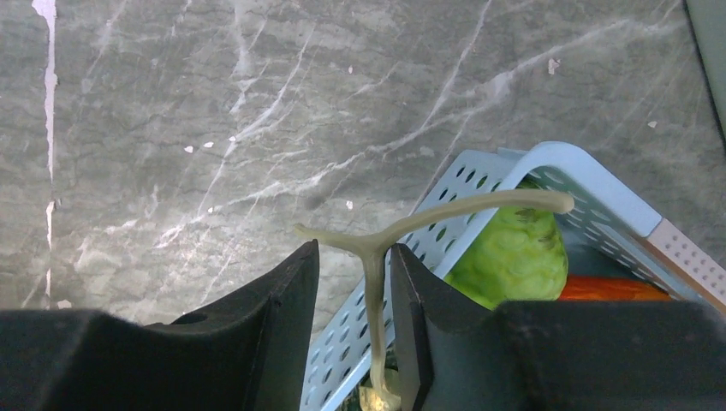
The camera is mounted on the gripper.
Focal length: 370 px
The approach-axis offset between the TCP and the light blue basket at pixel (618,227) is 1.2 centimetres.
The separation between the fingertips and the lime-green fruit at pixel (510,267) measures 6.8 centimetres.
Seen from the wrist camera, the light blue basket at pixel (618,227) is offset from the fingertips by 11.2 centimetres to the right.
